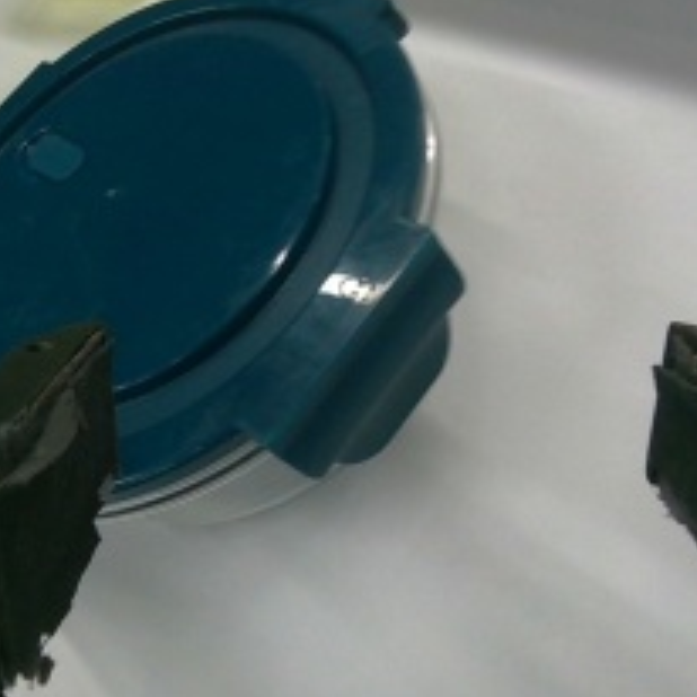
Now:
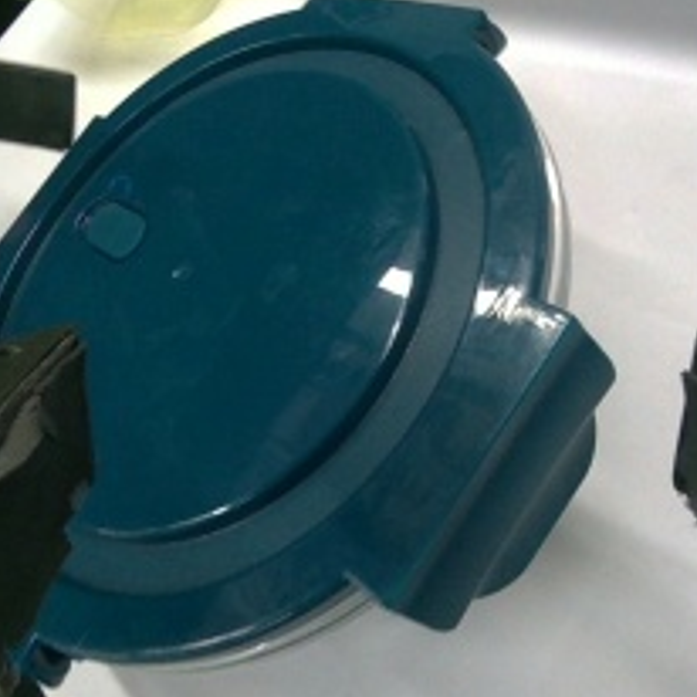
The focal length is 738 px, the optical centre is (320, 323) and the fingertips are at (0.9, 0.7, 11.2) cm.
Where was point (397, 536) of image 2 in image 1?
[282, 392]
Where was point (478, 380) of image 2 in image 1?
[355, 278]
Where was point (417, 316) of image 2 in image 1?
[312, 232]
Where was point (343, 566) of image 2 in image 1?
[237, 418]
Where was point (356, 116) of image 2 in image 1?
[277, 75]
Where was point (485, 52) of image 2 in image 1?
[390, 33]
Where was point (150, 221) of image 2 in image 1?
[88, 151]
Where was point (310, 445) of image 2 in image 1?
[215, 329]
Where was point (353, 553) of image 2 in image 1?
[246, 407]
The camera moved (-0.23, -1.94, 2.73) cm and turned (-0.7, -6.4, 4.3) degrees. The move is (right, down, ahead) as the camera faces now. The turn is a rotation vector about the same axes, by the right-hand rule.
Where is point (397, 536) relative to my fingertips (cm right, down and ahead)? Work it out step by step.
Match in image 1: (282, 392)
Lens distortion: small
With the camera's turn undone = (282, 392) rotated by (0.7, 6.4, -4.3) degrees = (369, 383)
Disparity in y = 383 - 536 = -153 px
Pixels from centre = 383 - 323 = 60 px
Depth = (focal length * move down - pixels from centre * move ahead) / disparity = (738 * (-1.94) - 60 * 2.73) / (-153) = (-1431.72 - 163.8) / (-153) = -1595.52 / (-153) = 10.4 cm
Right of the camera = (x - centre x) * depth / focal length = (397 - 320) * 10.4 / 738 = 1.1 cm
Down from the camera = (y - centre y) * depth / focal length = (536 - 323) * 10.4 / 738 = 3.0 cm
From the fingertips = (right, down, depth) - fingertips = (1.1, 3.0, 10.4) - (0.9, 0.7, 11.2) = (0.2, 2.3, -0.8) cm
If I closed now, would that point be between the fingertips? no
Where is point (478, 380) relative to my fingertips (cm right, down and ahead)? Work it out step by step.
Match in image 1: (355, 278)
Lens distortion: small
With the camera's turn undone = (355, 278) rotated by (0.7, 6.4, -4.3) degrees = (435, 263)
Disparity in y = 263 - 380 = -117 px
Pixels from centre = 263 - 323 = -60 px
Depth = (focal length * move down - pixels from centre * move ahead) / disparity = (738 * (-1.94) - (-60) * 2.73) / (-117) = (-1431.72 - (-163.8)) / (-117) = -1267.92 / (-117) = 10.8 cm
Right of the camera = (x - centre x) * depth / focal length = (478 - 320) * 10.8 / 738 = 2.3 cm
Down from the camera = (y - centre y) * depth / focal length = (380 - 323) * 10.8 / 738 = 0.8 cm
From the fingertips = (right, down, depth) - fingertips = (2.3, 0.8, 10.8) - (0.9, 0.7, 11.2) = (1.4, 0.1, -0.4) cm
If I closed now, would that point be between the fingertips? yes
